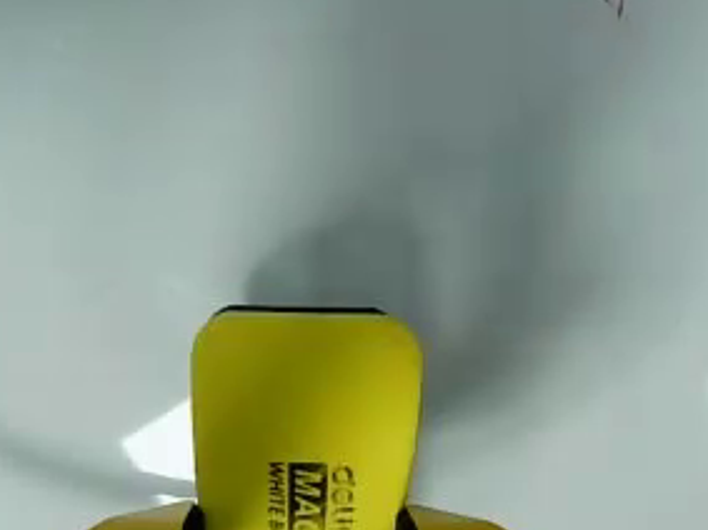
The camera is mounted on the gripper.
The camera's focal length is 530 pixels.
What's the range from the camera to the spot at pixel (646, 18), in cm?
approximately 15.8cm
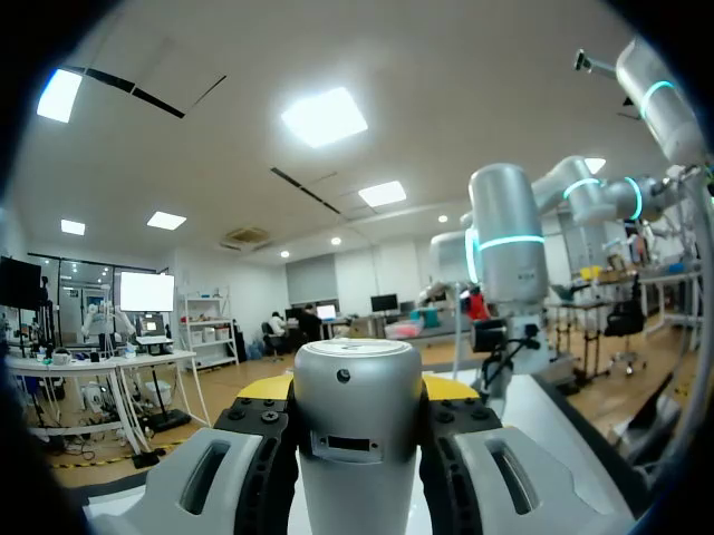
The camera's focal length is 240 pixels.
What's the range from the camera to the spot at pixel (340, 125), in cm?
approximately 179.4cm
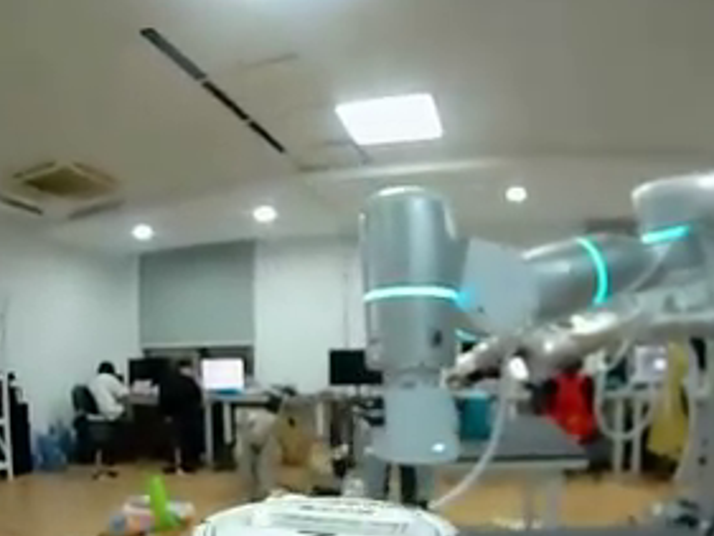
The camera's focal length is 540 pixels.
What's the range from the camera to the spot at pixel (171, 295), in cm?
approximately 589.2cm
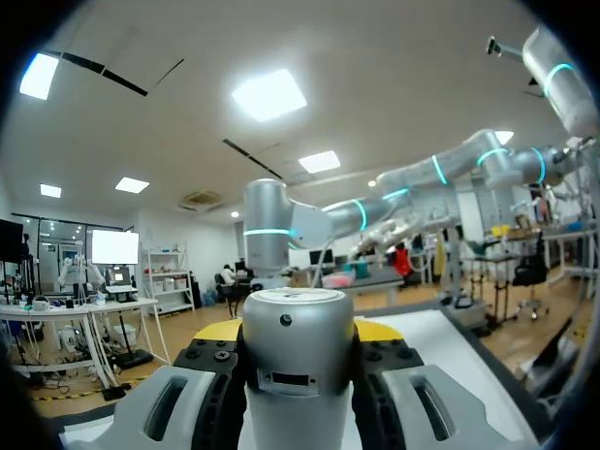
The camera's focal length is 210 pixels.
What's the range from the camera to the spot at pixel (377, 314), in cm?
approximately 69.9cm
